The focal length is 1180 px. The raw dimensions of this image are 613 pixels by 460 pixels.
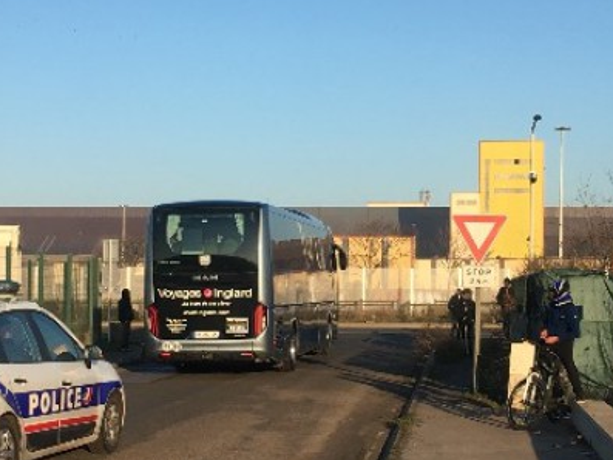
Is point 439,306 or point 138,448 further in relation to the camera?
point 439,306

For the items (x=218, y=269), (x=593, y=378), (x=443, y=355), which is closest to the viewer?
(x=593, y=378)

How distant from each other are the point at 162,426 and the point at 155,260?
26.1 ft

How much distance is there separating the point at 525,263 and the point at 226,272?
41.1ft

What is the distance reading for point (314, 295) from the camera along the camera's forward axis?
91.9 feet

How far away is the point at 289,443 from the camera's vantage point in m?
13.5

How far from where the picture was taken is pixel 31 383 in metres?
10.6

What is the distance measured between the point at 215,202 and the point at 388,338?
18.0m

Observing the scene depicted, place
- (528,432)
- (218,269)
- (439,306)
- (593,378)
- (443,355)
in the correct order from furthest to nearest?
(439,306), (443,355), (218,269), (593,378), (528,432)

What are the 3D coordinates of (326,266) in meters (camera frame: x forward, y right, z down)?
(30.67, 0.52, 0.94)

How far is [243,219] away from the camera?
2228cm

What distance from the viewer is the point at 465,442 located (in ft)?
43.5

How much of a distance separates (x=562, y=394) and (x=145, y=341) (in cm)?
1049

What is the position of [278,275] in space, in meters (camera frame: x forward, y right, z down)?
(23.15, -0.55, 0.89)

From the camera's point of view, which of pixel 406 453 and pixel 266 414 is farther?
pixel 266 414

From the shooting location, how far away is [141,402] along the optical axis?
18.2 metres

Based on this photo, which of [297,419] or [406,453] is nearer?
[406,453]

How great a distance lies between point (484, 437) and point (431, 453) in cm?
148

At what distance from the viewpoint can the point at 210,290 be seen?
2224cm

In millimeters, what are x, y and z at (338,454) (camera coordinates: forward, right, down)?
(12790, 352, 2437)

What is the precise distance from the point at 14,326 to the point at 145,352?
12.2 meters

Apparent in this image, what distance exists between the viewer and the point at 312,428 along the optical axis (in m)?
15.0

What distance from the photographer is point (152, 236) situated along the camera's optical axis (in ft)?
73.9
